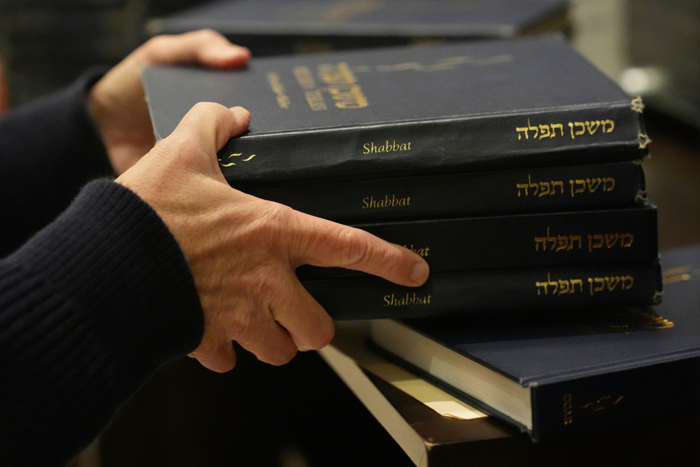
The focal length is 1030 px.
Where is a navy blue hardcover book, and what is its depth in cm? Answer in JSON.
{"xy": [409, 110], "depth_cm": 51.2}
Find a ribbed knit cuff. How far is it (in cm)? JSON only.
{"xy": [120, 275], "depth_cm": 45.4}
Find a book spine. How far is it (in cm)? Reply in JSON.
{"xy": [439, 144], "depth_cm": 49.0}
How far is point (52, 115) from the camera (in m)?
0.723
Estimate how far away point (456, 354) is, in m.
0.493
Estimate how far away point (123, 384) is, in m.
0.456
